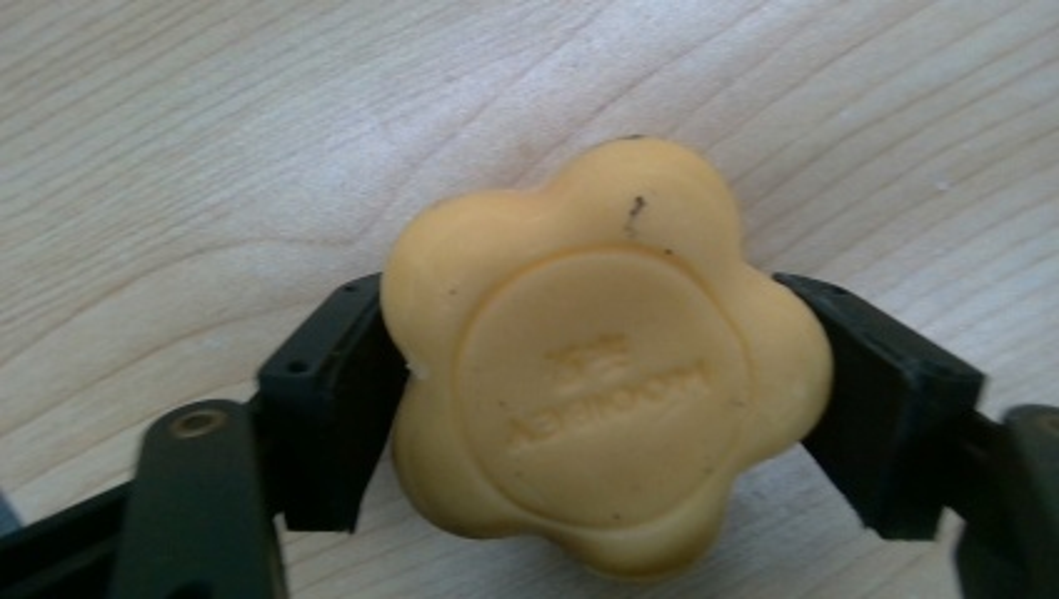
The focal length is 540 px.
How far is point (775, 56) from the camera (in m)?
0.095
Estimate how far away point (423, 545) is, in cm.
11.3
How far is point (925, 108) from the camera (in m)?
0.096
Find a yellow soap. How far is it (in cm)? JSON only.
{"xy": [620, 360], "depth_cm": 6.2}
